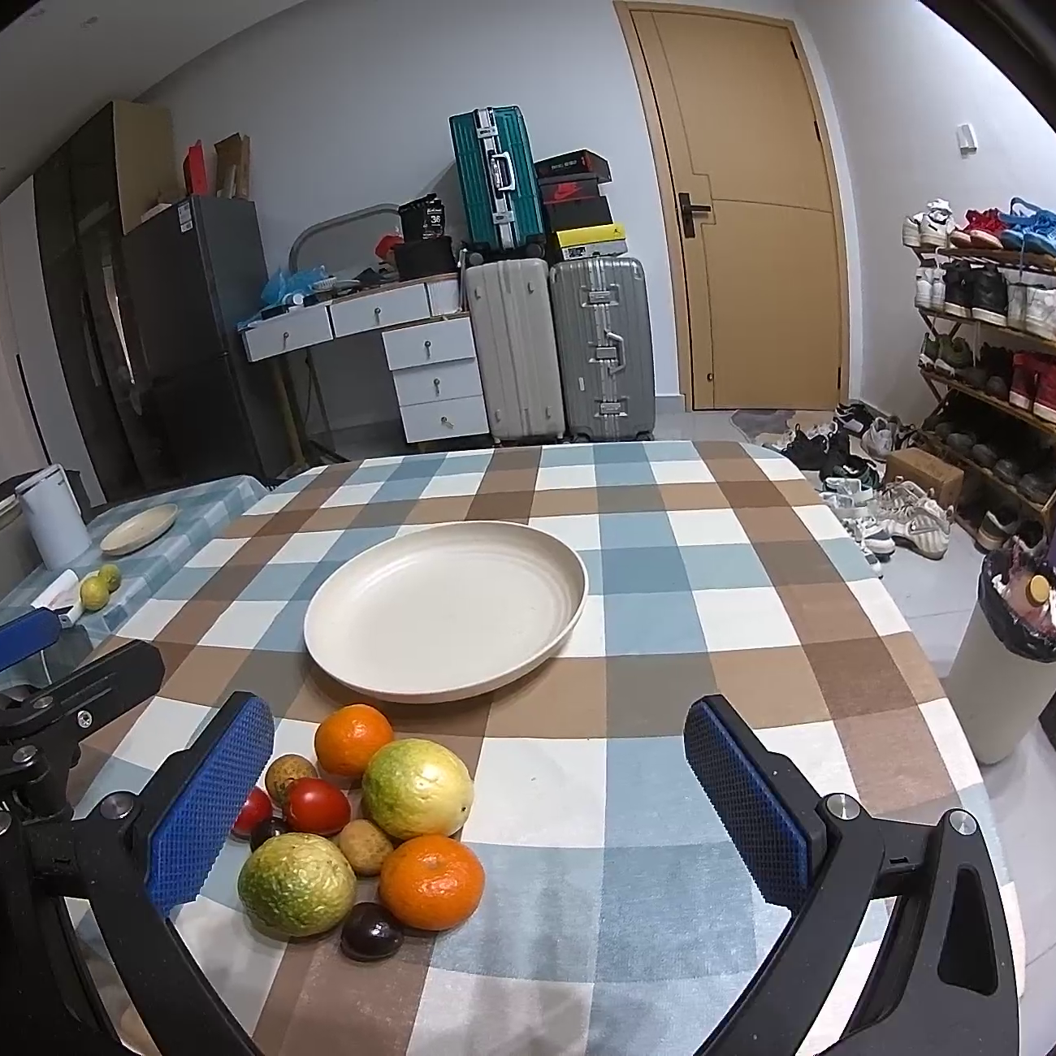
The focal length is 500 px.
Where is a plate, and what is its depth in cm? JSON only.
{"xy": [439, 614], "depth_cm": 39.7}
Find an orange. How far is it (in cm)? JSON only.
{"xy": [430, 881], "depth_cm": 17.8}
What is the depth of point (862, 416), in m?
2.212
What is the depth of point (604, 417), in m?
2.168
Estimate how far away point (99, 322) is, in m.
2.257
